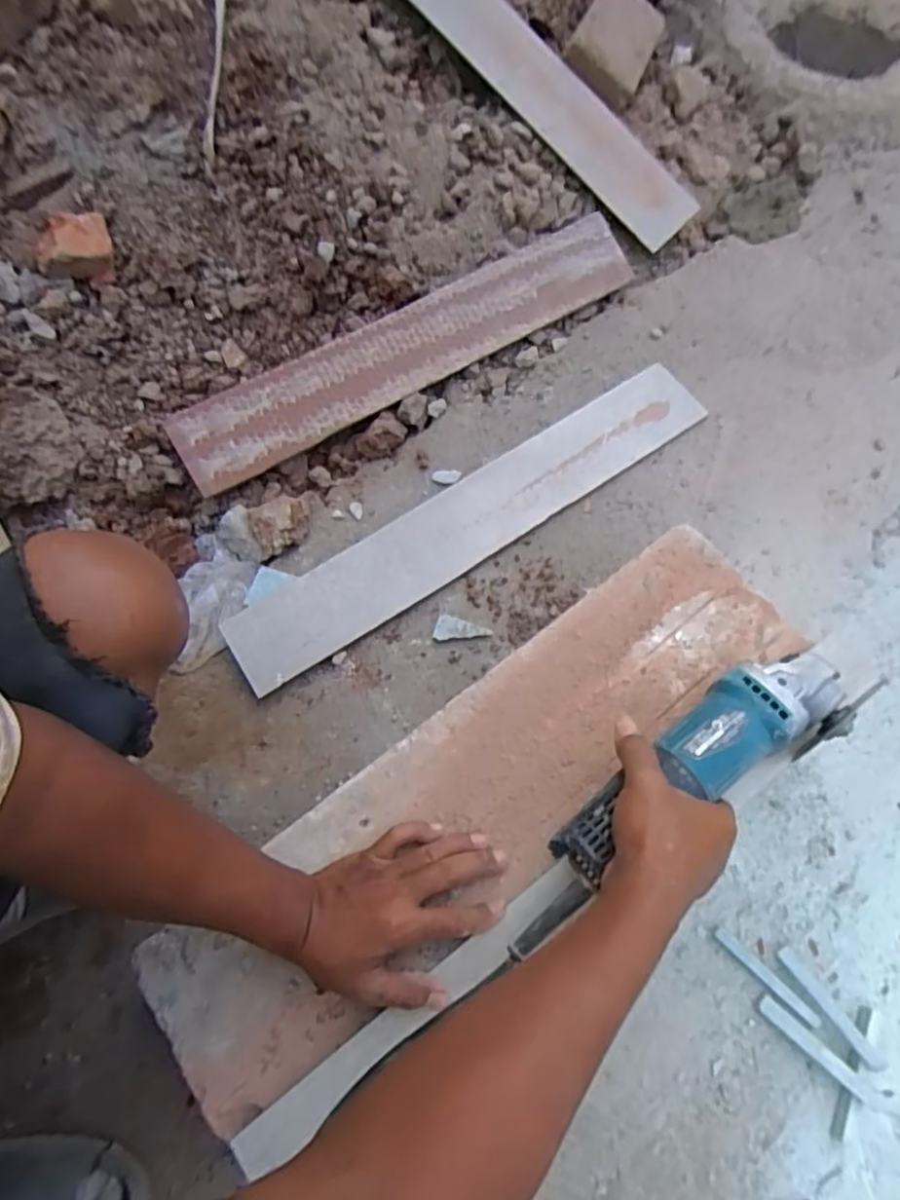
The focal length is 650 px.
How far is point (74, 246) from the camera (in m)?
0.678
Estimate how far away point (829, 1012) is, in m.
0.528
